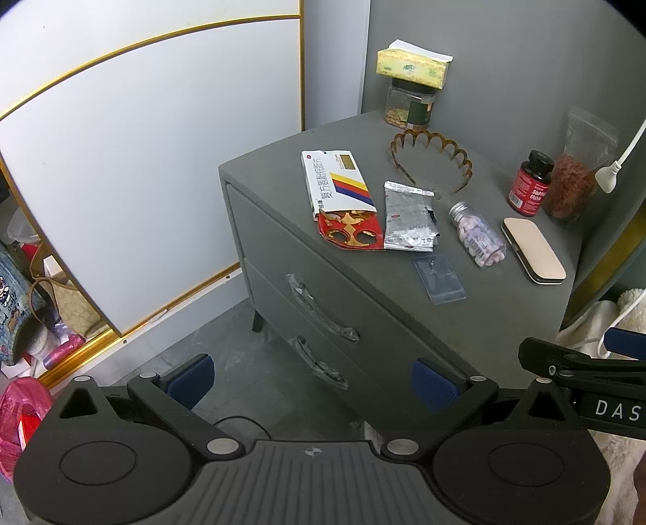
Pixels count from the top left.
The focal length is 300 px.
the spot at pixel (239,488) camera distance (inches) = 1.8
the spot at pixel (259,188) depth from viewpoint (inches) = 14.7
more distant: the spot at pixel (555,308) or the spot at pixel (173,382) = spot at pixel (555,308)
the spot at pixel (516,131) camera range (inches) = 15.9
